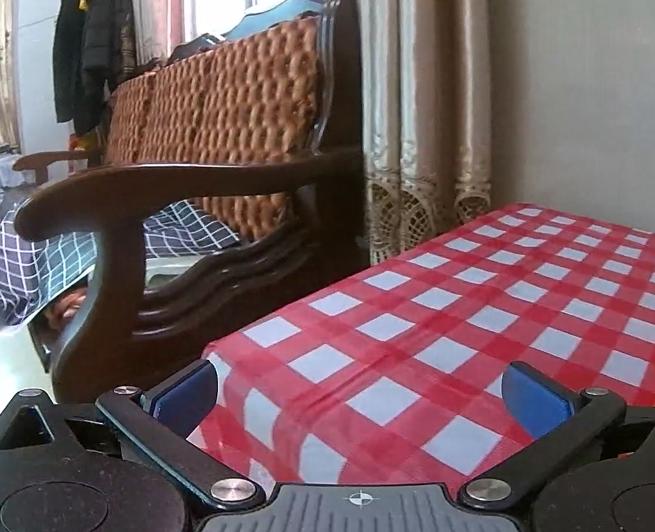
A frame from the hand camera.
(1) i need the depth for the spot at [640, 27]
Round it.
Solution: 0.44 meters.
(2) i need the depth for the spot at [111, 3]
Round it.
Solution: 1.60 meters.
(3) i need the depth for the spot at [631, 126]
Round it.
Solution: 0.50 meters.
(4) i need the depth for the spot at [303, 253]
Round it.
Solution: 0.77 meters.
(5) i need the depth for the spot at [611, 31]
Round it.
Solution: 0.47 meters.
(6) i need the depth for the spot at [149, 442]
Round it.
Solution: 0.07 meters.
